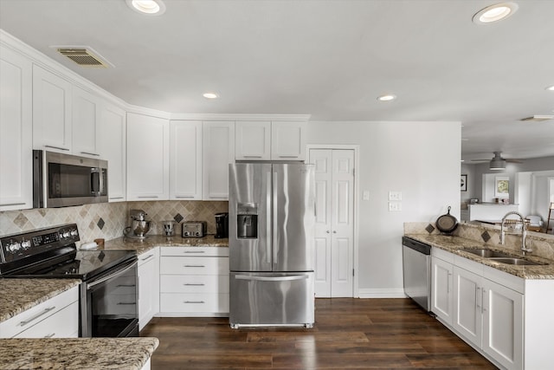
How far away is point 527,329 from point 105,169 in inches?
142

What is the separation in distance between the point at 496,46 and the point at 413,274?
9.07ft

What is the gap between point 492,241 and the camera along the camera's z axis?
3.17m

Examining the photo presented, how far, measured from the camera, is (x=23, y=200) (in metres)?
1.86

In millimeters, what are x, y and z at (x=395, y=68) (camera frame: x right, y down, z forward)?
(884, -874, 2225)

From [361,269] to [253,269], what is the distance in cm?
167

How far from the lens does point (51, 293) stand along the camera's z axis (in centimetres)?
167

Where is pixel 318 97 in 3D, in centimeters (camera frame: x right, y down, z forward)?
(41, -87, 294)

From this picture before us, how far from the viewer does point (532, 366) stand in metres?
2.10

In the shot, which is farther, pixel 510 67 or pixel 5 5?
pixel 510 67

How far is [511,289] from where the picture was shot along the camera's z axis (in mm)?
2225

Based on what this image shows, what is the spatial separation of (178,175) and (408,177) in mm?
3026

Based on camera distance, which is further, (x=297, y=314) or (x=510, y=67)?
(x=297, y=314)

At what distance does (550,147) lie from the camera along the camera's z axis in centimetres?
647

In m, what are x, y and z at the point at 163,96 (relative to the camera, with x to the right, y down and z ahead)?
(-1.13, -0.88, 2.95)

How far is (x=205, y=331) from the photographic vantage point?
307 centimetres

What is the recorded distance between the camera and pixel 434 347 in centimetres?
276

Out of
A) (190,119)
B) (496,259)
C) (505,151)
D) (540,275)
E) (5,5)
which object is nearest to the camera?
(5,5)

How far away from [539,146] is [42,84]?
8424mm

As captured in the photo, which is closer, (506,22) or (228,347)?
(506,22)

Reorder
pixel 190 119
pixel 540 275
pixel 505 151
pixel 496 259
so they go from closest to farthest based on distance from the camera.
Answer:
pixel 540 275 < pixel 496 259 < pixel 190 119 < pixel 505 151

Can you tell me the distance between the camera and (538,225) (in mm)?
7801

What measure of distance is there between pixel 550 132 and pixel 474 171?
6009 mm
